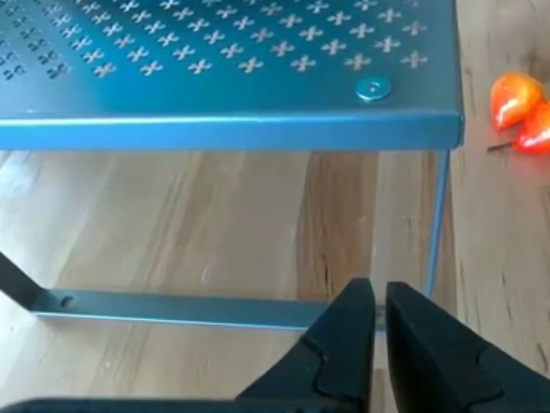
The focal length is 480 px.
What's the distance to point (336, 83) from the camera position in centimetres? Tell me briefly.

About 13.0 centimetres from the camera.

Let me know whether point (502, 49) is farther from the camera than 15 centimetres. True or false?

True.

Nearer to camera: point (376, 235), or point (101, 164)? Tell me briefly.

Point (376, 235), I think.

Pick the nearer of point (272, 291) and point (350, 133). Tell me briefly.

It's point (350, 133).

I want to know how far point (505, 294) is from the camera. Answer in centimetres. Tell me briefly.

The depth is 22.2 centimetres.

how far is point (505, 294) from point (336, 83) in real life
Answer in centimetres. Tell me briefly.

Around 15.4 centimetres, point to point.

